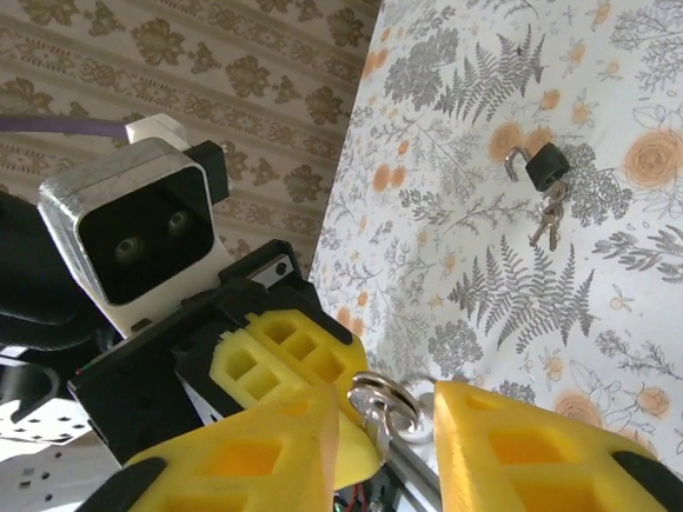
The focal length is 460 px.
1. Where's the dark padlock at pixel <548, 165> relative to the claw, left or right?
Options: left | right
right
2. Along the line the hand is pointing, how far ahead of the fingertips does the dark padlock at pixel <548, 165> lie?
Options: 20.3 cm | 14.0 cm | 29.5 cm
29.5 cm
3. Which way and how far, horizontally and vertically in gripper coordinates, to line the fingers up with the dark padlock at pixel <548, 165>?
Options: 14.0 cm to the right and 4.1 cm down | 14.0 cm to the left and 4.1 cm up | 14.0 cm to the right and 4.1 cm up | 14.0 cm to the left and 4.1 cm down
14.0 cm to the right and 4.1 cm down
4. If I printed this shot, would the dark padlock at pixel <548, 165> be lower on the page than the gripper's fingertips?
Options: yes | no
no
